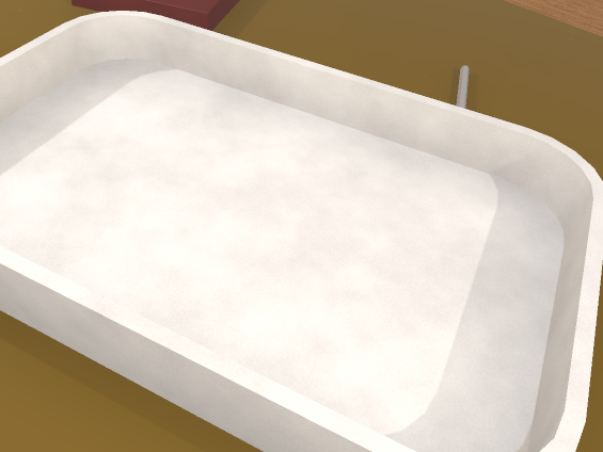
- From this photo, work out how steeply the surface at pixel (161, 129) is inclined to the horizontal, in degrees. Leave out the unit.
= 0
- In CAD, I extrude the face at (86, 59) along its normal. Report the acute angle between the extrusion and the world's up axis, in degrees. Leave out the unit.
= 90
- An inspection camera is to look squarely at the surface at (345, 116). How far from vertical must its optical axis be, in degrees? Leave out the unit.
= 90
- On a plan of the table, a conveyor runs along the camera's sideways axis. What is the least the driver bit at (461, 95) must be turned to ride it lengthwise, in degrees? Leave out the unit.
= 76
